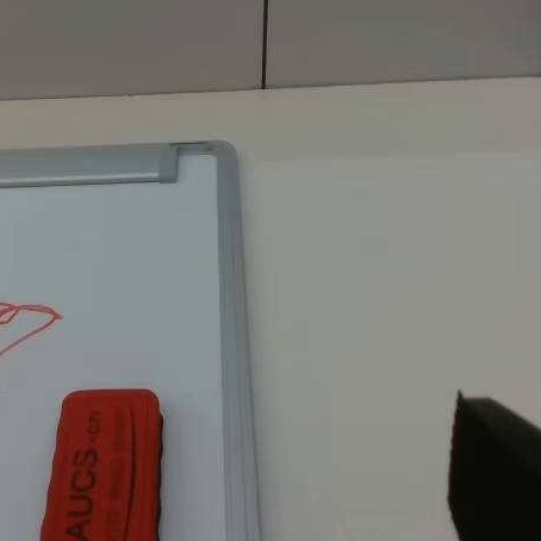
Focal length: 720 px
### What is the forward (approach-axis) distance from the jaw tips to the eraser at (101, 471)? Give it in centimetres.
21.0 cm from the fingertips.

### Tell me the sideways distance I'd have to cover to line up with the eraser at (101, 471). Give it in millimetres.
From here, 43 mm to the left.

